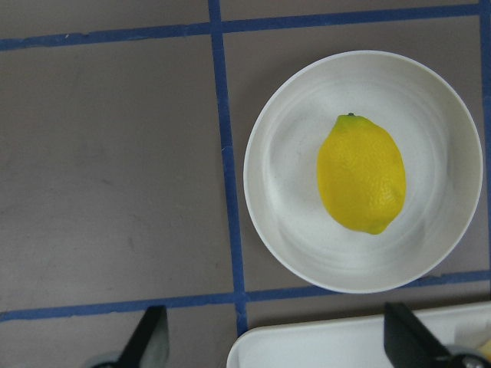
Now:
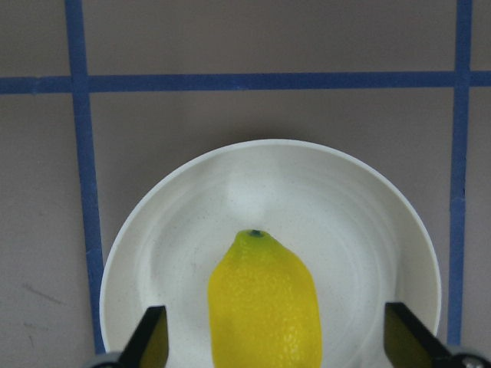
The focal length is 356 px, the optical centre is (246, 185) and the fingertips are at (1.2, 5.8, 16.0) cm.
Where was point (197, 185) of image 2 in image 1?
[301, 93]
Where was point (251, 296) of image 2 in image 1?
[353, 157]
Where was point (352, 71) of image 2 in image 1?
[405, 8]
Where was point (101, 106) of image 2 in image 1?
[231, 42]
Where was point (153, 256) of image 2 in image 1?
[271, 147]
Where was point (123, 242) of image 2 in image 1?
[256, 132]
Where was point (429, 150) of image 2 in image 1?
[464, 62]
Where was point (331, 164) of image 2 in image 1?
[396, 70]
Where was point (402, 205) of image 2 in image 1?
[450, 95]
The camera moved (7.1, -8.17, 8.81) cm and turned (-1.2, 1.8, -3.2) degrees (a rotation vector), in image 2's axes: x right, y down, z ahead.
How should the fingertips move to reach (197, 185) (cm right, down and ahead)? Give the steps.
Match in image 1: (301, 93)
Lens distortion: small
Corrected for the turn = (301, 93) rotated by (1.2, -1.8, 3.2) degrees = (295, 88)
Parallax in x = 295 − 197 = 98 px
Pixels from centre = 295 − 246 = 49 px
Depth = (focal length × move right − pixels from centre × move ahead) ÷ parallax = (356 × 7.1 − 49 × 8.81) ÷ 98 = (2527.6 − 431.69) ÷ 98 = 2095.91 ÷ 98 = 21.4 cm
Right of the camera = (x − centre x) × depth ÷ focal length = (197 − 246) × 21.4 ÷ 356 = -2.9 cm
Down from the camera = (y − centre y) × depth ÷ focal length = (185 − 185) × 21.4 ÷ 356 = 0.0 cm
From the fingertips = (right, down, depth) − fingertips = (-2.9, 0.0, 21.4) − (1.2, 5.8, 16.0) = (-4.1, -5.8, 5.4) cm
Would the fingertips close on that exact spot? no
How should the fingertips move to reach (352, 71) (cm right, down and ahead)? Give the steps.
Match in image 1: (405, 8)
Lens distortion: small
Corrected for the turn = (405, 8) rotated by (1.2, -1.8, 3.2) degrees = (403, 10)
Parallax in y = 10 − 71 = -61 px
Pixels from centre = 10 − 185 = -175 px
Depth = (focal length × move down − pixels from centre × move ahead) ÷ parallax = (356 × (-8.17) − (-175) × 8.81) ÷ (-61) = (-2908.52 − (-1541.75)) ÷ (-61) = -1366.77 ÷ (-61) = 22.4 cm
Right of the camera = (x − centre x) × depth ÷ focal length = (352 − 246) × 22.4 ÷ 356 = 6.7 cm
Down from the camera = (y − centre y) × depth ÷ focal length = (71 − 185) × 22.4 ÷ 356 = -7.2 cm
From the fingertips = (right, down, depth) − fingertips = (6.7, -7.2, 22.4) − (1.2, 5.8, 16.0) = (5.5, -13.0, 6.4) cm
Would the fingertips close on that exact spot? no
